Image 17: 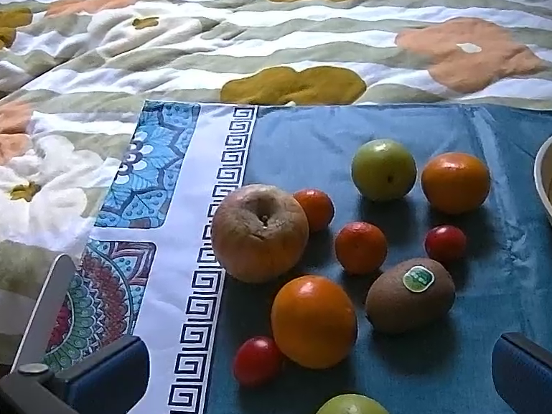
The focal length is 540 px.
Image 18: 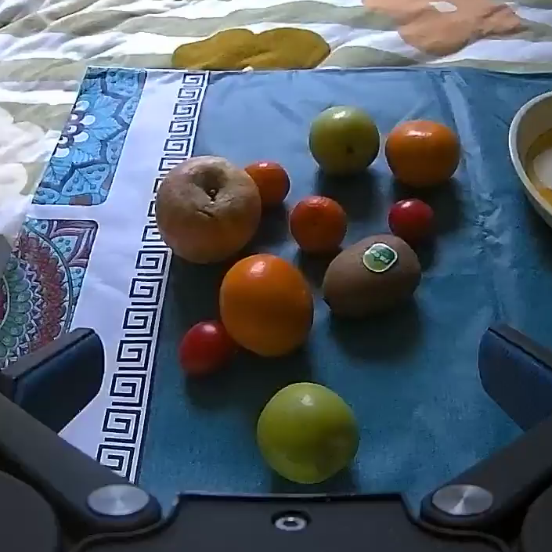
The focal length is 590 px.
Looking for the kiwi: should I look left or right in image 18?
right

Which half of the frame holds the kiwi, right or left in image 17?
right

